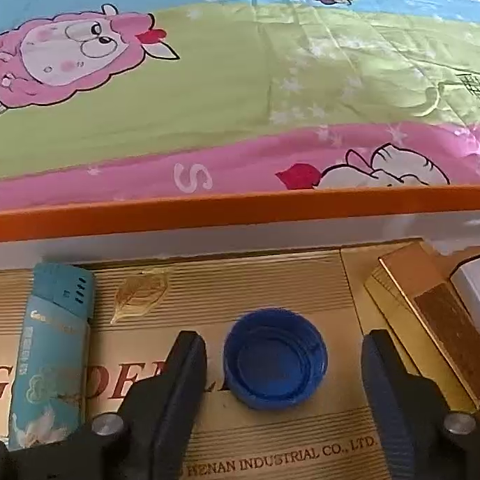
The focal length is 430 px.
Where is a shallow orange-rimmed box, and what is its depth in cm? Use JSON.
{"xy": [222, 208], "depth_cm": 12.9}
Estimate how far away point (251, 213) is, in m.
0.13
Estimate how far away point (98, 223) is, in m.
0.12
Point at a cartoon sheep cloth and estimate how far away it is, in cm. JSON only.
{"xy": [222, 58], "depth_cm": 21.8}
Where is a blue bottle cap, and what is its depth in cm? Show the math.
Position in the image: (275, 366)
Edges: (222, 359), (328, 359)
Size in pixels = 328 - 222 = 106 px
Real size ~ 3.1 cm
Distance = focal length * real size / size in pixels = 430 * 3.1 / 106 = 12.6 cm
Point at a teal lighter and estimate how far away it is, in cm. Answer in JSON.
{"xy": [54, 344], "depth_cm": 11.0}
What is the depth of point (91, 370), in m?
0.12
